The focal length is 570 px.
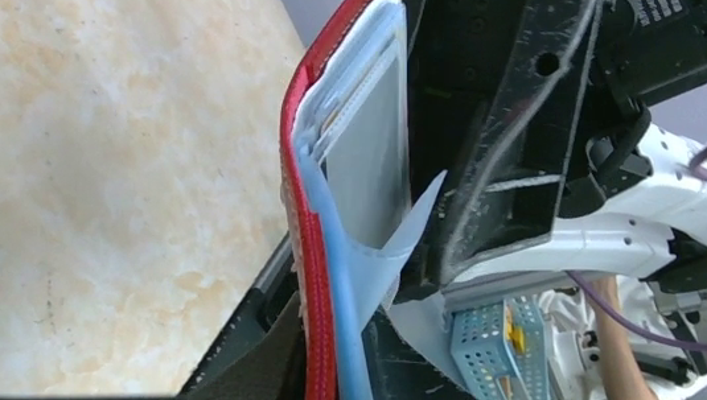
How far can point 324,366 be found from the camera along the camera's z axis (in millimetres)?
84

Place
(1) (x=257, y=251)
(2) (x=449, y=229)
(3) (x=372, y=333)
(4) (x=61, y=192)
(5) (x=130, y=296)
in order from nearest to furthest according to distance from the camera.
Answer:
(3) (x=372, y=333), (2) (x=449, y=229), (4) (x=61, y=192), (5) (x=130, y=296), (1) (x=257, y=251)

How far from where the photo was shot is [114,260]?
0.335 metres

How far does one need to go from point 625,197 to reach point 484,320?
1.576 ft

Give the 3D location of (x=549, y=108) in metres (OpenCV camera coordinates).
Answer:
(0.069, -0.032, 0.205)

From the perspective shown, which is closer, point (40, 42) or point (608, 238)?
point (40, 42)

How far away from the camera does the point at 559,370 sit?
52.89 inches

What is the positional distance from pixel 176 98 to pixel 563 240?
12.98 inches

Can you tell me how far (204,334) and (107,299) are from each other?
82 mm

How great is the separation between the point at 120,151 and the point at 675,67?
1.036ft

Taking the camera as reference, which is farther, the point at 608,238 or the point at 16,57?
the point at 608,238

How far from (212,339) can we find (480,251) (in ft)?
0.842

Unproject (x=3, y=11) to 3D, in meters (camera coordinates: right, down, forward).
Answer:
(-0.198, -0.106, 0.320)

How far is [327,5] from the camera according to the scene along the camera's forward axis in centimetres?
72.4

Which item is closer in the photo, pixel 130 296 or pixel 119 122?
pixel 130 296

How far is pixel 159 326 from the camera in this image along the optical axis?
35.1 centimetres

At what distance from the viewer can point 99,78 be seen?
1.217 feet

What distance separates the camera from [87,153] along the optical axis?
1.126 ft

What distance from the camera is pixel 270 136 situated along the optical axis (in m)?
0.552

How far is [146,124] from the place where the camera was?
0.397m

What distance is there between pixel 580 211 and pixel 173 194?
268mm

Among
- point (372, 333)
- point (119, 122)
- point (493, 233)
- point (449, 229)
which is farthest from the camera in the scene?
point (119, 122)

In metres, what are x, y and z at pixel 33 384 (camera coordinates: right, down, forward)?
(-0.156, 0.090, 0.267)
